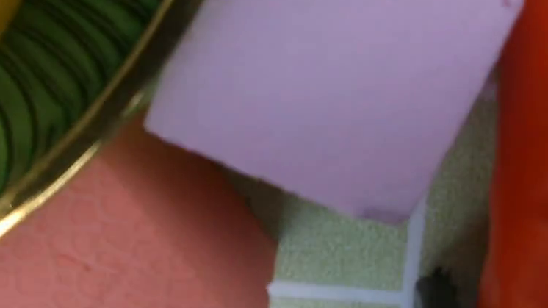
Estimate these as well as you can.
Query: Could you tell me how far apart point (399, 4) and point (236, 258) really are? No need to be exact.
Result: 4 cm.
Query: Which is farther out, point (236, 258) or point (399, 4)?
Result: Point (236, 258).
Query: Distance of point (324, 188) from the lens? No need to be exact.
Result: 8 cm.
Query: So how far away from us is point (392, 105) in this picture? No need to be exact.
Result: 8 cm.
